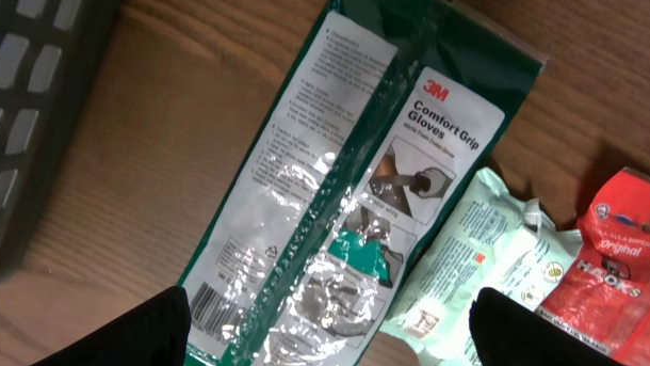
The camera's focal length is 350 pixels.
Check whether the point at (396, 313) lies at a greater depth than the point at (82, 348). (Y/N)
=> Y
